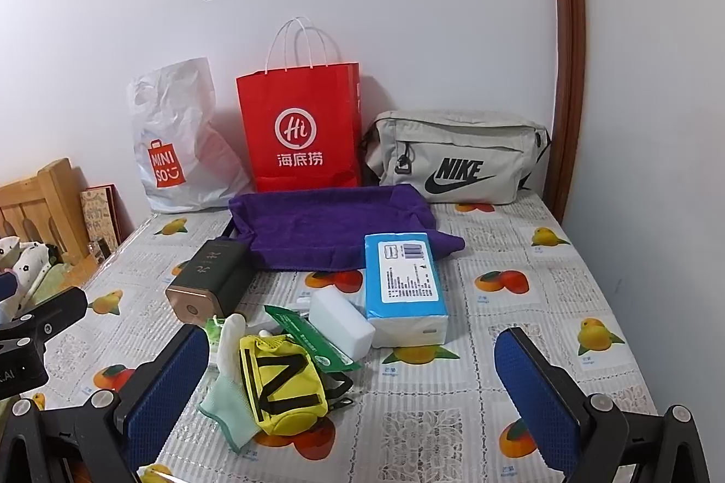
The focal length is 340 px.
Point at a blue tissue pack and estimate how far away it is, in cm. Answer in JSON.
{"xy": [407, 314], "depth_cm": 34.7}
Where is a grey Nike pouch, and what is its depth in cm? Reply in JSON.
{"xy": [455, 156], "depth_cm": 61.7}
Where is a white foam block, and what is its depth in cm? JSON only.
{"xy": [334, 317], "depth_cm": 35.0}
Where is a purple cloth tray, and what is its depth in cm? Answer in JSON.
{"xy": [298, 230], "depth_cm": 60.0}
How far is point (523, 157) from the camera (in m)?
0.61
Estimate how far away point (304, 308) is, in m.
0.43
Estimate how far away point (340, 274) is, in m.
0.49
